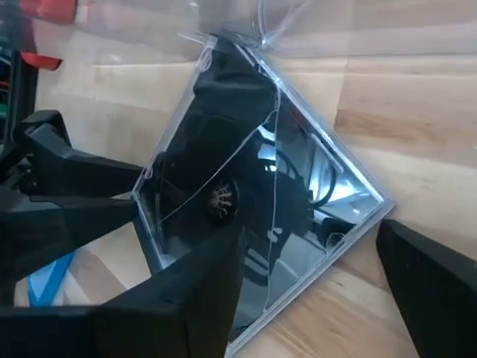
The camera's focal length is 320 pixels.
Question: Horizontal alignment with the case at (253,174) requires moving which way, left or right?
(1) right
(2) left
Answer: 2

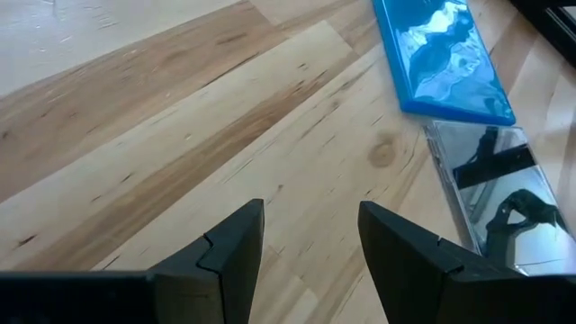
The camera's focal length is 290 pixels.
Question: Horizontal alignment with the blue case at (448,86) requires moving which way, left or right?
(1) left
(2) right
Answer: 2

